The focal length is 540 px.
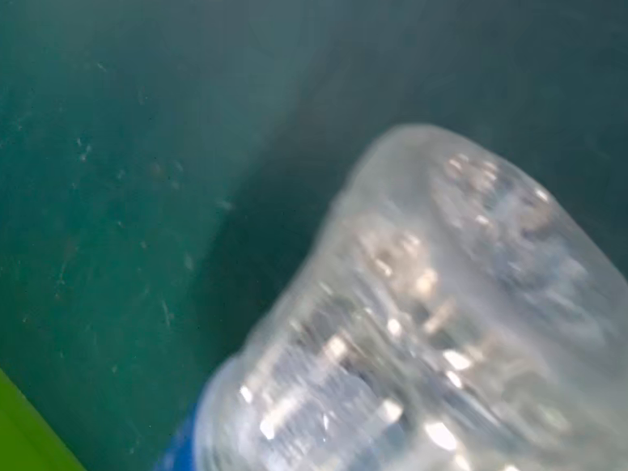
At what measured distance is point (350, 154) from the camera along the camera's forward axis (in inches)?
5.72

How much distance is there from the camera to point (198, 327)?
0.624 feet

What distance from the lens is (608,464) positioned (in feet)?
0.413

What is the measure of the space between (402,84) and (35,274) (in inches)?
7.17

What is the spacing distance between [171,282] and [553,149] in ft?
0.428

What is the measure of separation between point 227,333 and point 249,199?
45 millimetres

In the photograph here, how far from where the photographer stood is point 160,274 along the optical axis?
0.195 metres

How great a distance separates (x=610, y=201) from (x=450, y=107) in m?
0.040

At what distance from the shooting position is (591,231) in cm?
11.8

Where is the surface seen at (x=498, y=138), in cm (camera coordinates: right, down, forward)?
(4.3, -2.1, 12.4)

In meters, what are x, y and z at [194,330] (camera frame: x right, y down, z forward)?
(-0.041, 0.031, 0.192)

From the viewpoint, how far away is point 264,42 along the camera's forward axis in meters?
0.152

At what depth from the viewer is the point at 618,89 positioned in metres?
0.110

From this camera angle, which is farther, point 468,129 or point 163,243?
point 163,243

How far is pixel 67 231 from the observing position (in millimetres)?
219

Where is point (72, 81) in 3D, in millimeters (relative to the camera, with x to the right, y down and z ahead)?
(-86, -52, 199)

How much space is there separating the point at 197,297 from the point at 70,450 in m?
0.116

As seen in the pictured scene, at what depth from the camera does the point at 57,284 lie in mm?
230

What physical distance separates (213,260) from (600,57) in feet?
0.401
